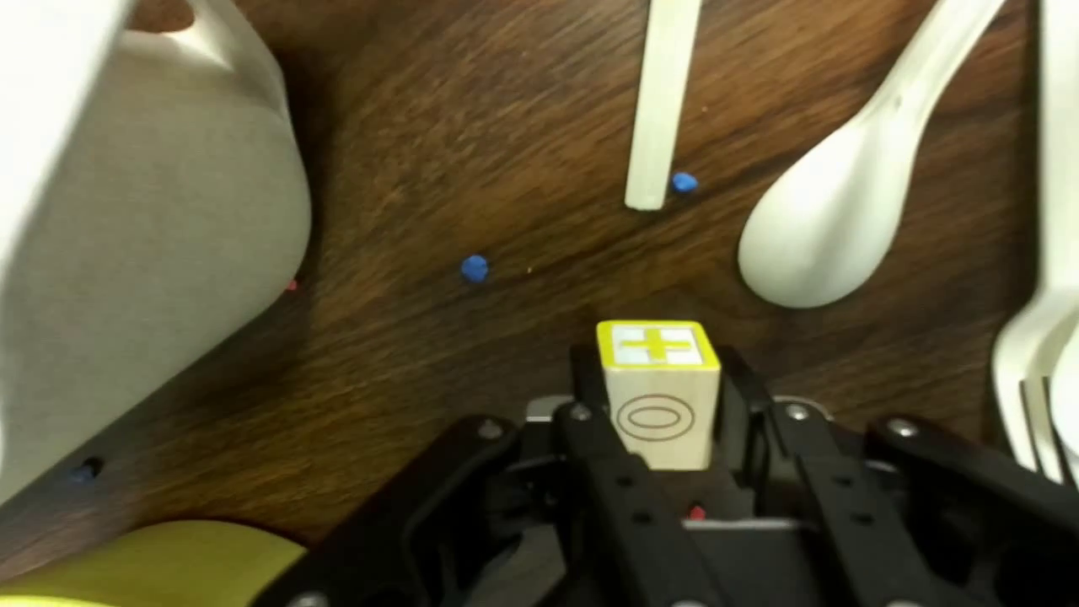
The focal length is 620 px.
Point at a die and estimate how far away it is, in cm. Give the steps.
Location: (662, 414)
Edge pixels: (658, 321), (658, 469)
Size in the image = 469 - 321 = 148 px
Physical size: about 3.9 cm
Distance from the camera = focal length * physical size / size in the image = 620 * 3.9 / 148 = 16.3 cm
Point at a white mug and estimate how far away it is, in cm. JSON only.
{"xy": [157, 222], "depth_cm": 10.3}
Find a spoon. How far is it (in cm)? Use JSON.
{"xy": [820, 222], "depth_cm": 15.9}
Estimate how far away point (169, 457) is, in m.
0.212
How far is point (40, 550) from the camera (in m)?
0.234
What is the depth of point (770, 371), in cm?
17.9
